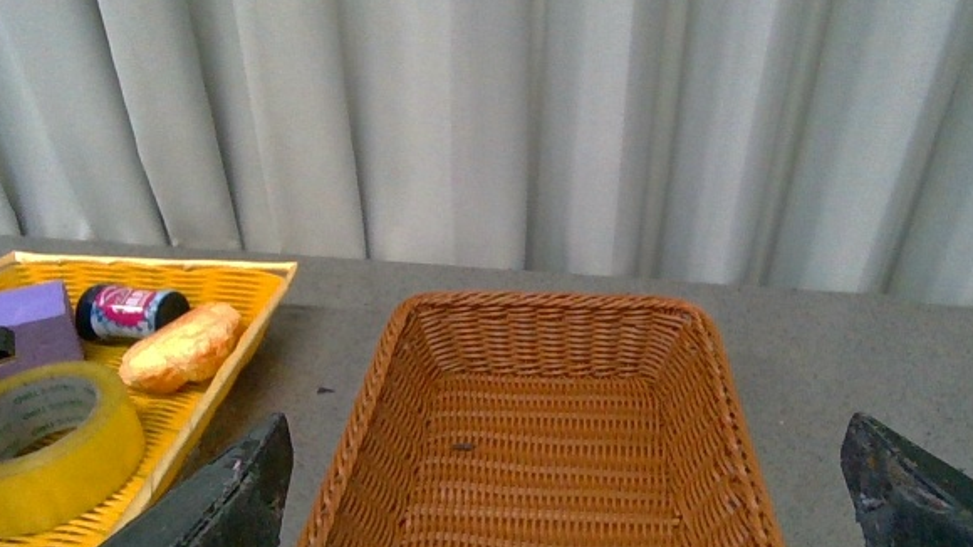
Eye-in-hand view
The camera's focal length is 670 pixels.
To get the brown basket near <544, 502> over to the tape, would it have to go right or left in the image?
left
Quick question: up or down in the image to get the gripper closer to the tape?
down
